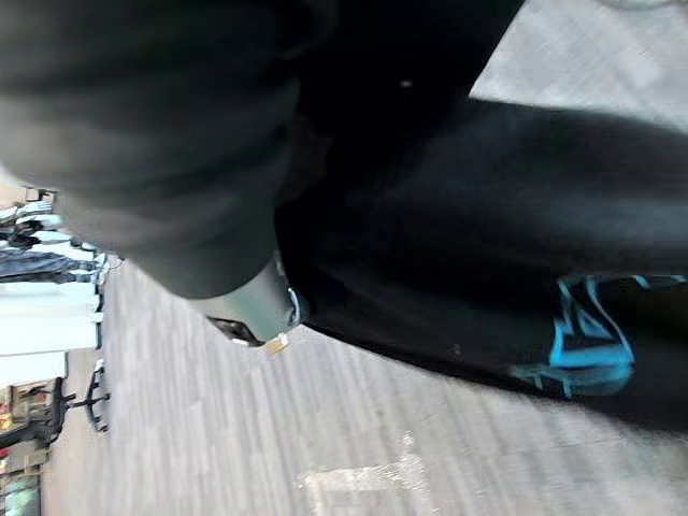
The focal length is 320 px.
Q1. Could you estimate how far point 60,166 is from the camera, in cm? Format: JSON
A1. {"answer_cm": 5.7}

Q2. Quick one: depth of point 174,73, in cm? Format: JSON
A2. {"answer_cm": 5.1}

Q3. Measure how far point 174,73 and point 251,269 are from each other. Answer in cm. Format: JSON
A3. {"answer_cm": 4.9}

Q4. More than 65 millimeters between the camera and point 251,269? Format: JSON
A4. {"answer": true}

